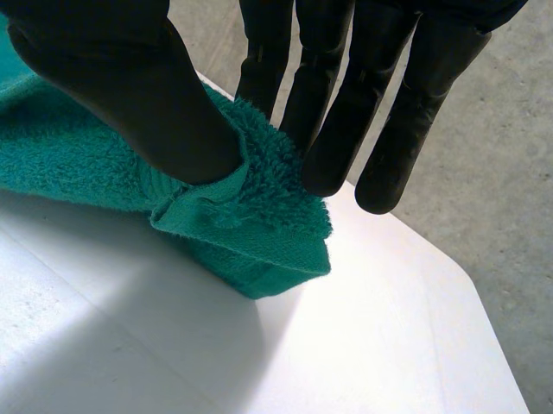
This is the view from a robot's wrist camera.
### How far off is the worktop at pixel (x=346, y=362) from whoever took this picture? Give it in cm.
24.8 cm.

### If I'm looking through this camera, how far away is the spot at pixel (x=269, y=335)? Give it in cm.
It's 22.5 cm away.

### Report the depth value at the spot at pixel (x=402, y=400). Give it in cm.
It's about 25.0 cm away.

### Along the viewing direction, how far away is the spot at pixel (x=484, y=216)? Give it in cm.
Somewhere near 61.5 cm.

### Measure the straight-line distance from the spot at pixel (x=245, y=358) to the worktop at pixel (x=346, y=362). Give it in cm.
Looks like 8.7 cm.

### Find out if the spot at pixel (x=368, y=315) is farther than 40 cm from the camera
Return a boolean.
false

